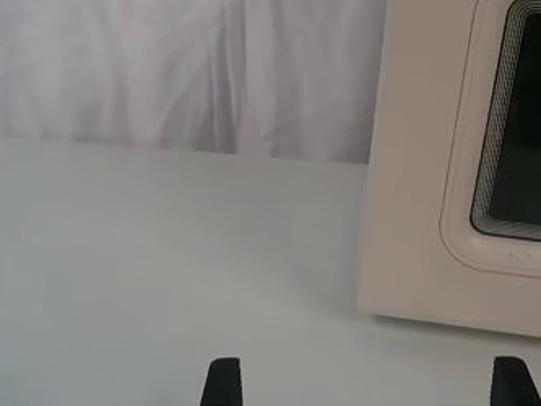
What's the z-distance of the point at [273, 341] from the camera, in m? Number only. -> 0.370
what is distance between the point at [358, 358] and the point at [0, 20]
In m, please. Number only. -> 0.490
Say the depth of the point at [43, 340]. In m, please. Number only. -> 0.371
